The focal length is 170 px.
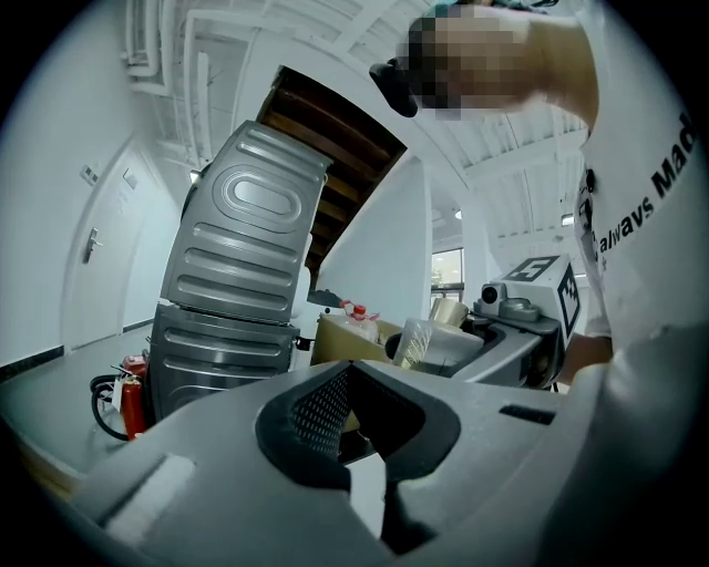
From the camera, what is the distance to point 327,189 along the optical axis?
1559mm

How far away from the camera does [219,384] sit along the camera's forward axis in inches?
17.24

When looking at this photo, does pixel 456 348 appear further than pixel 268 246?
No

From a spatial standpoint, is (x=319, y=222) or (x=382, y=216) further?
(x=319, y=222)

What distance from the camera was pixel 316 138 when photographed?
1.17 m

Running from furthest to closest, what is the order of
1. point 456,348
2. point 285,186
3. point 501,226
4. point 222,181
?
point 501,226, point 285,186, point 222,181, point 456,348

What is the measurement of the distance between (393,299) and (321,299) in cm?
60.5

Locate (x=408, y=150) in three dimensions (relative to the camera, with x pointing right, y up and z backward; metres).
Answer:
(0.524, 1.290, -1.335)

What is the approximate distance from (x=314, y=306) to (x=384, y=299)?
0.59m

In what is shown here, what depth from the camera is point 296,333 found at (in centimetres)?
62.8

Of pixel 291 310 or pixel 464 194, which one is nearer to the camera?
pixel 291 310

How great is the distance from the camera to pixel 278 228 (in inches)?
23.87

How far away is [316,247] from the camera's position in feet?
7.00

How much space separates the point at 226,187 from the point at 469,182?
211.0 centimetres

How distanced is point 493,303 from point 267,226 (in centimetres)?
68.9

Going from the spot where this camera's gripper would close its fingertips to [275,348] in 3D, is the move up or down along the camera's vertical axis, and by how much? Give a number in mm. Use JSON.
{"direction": "down", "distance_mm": 198}

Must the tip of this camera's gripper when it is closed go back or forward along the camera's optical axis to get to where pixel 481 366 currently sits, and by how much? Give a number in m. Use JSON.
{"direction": "back", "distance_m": 0.029}

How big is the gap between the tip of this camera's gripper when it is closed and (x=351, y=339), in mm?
607

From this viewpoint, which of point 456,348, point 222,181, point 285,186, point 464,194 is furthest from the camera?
point 464,194

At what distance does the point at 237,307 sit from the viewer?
0.51 meters

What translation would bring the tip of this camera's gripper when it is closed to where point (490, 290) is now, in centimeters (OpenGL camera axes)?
(13.5, 4.4, -3.7)

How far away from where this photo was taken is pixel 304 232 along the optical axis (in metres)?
0.67

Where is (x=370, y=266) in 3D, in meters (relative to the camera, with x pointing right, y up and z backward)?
(0.157, 0.155, -1.614)

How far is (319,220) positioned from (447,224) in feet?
9.43

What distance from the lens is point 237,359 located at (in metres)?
0.49

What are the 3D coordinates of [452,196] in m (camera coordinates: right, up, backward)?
(1.136, 0.995, -1.649)

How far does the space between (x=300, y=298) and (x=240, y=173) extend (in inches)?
22.40
